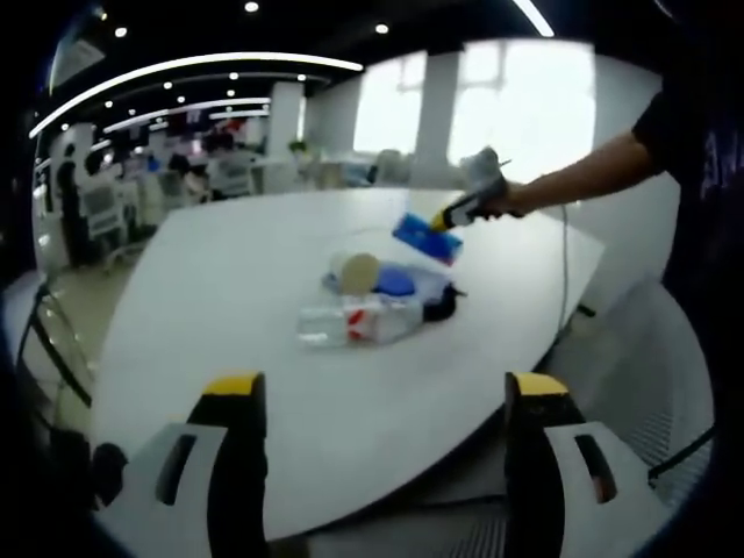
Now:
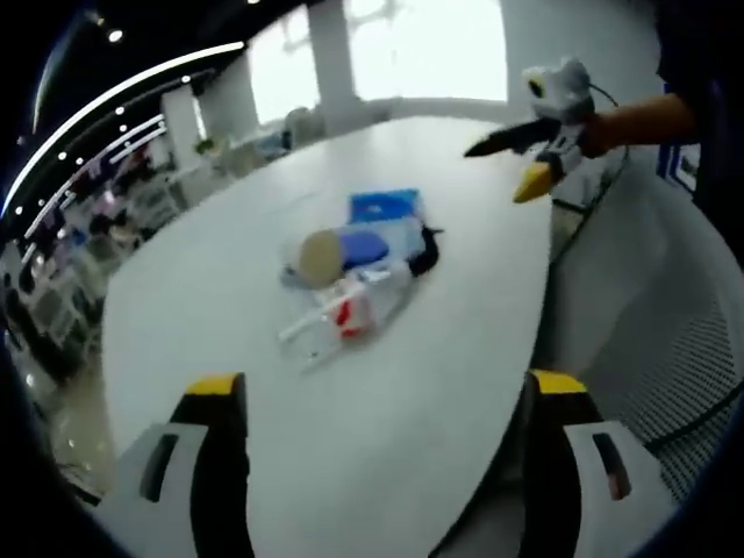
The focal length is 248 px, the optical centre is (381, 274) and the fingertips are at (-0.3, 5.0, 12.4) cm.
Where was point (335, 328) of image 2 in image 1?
[346, 325]
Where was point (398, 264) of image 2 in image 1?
[415, 302]
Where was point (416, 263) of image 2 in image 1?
[431, 309]
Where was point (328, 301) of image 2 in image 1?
[349, 304]
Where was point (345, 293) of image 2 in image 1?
[364, 304]
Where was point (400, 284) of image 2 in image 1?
[412, 318]
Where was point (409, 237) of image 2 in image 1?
[434, 288]
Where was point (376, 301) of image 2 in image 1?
[387, 321]
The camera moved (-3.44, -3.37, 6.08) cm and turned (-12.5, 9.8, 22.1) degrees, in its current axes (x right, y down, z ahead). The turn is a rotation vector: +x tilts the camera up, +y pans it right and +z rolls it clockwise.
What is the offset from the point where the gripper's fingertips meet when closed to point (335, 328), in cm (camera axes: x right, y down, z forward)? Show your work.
In image 1: (346, 325)
Lens distortion: small
Without the rotation = (346, 325) rotated by (12.5, -9.8, -22.1) degrees = (316, 290)
Disparity in y = 290 - 328 = -38 px
Pixels from centre = 290 - 274 = 16 px
Depth = (focal length * move down - pixels from centre * move ahead) / disparity = (248 * (-3.37) - 16 * 6.08) / (-38) = (-835.76 - 97.28) / (-38) = -933.04 / (-38) = 24.6 cm
Right of the camera: about -4.7 cm
Down from the camera: about 5.6 cm
From the fingertips = (right, down, depth) - fingertips = (-4.7, 5.6, 24.6) - (-0.3, 5.0, 12.4) = (-4.4, 0.6, 12.2) cm
Would the fingertips close on that exact spot? no
